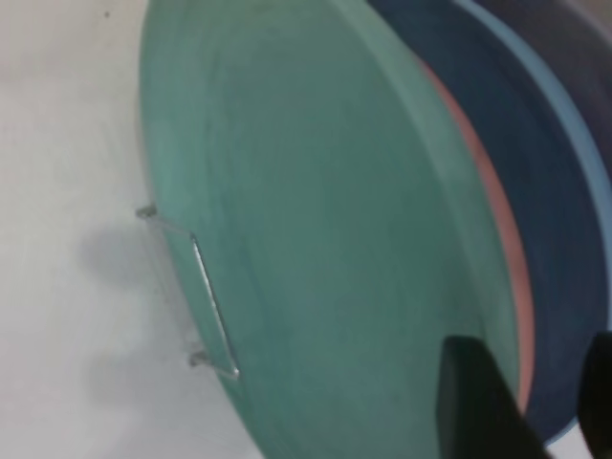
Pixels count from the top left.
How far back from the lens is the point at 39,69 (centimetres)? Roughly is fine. 30 cm
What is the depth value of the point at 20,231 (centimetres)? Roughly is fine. 30 cm
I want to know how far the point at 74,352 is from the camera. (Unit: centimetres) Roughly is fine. 31 cm
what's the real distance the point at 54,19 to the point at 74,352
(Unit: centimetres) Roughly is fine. 17 cm
